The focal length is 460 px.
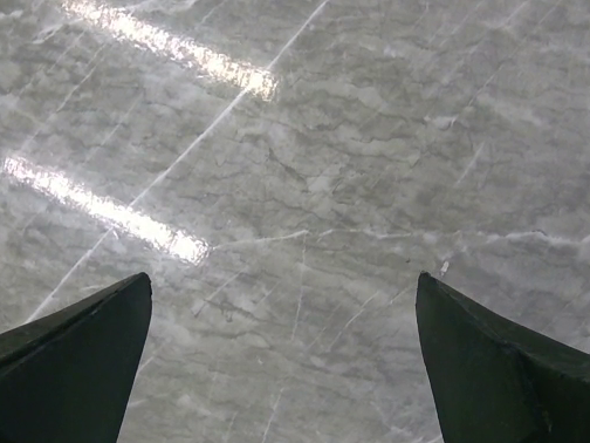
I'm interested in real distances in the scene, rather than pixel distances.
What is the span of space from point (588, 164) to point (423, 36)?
116mm

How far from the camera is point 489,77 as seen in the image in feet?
0.833

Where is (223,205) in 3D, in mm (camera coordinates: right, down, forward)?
(-43, -9, 279)

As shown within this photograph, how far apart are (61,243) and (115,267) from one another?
0.039 meters

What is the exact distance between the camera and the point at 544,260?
262 millimetres

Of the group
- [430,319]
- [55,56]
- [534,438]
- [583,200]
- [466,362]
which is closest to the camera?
[534,438]

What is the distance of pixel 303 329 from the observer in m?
0.282

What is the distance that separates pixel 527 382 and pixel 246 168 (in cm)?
21.8

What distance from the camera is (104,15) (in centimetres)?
27.3

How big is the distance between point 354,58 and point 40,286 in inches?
9.58

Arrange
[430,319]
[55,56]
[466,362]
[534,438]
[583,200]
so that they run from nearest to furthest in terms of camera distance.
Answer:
[534,438] → [466,362] → [430,319] → [583,200] → [55,56]

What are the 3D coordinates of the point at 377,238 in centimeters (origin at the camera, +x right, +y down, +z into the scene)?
(4.9, 1.0, 27.1)

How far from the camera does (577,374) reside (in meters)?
0.071

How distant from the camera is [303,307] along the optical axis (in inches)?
11.05

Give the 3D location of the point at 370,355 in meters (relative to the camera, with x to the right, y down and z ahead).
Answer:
(0.046, 0.082, 0.280)

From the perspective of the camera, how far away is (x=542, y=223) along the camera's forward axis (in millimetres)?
260

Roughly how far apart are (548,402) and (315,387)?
23.1 cm

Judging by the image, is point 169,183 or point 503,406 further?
point 169,183

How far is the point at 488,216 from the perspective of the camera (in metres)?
0.263

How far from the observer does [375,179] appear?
267 millimetres

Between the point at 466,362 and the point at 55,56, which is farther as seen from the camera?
the point at 55,56

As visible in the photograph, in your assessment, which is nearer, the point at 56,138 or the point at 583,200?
the point at 583,200

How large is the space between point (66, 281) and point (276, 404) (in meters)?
0.157
